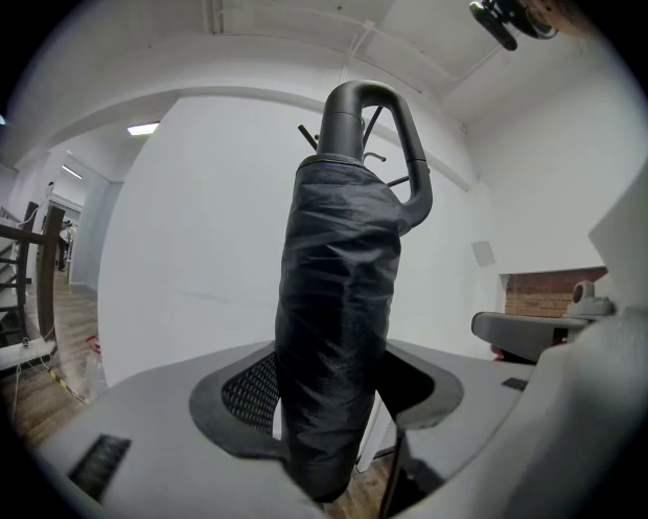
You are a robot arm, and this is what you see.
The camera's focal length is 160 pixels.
Which one's nearer, point column 310, row 403 or point column 449, row 168?
Answer: point column 310, row 403
depth from camera for point column 304, row 286
Report lengths in cm.
Answer: ~7.2 centimeters
Could you estimate how far the folded black umbrella at column 333, row 337 is from the camera in cm?
Answer: ~6.8 centimeters
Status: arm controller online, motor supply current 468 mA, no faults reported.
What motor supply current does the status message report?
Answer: The reported motor supply current is 468 mA.
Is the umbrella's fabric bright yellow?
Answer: No, the umbrella's fabric is black.
quick q: point column 339, row 234 under 10 centimeters from the cam?
Answer: yes
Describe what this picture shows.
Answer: A fisheye view shows a folded black umbrella with a curved handle held upright in front of a gripper, in a white-walled room with a wood-look floor and a doorway on the left.
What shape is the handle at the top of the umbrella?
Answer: It is a curved hook that bends round into a loop.
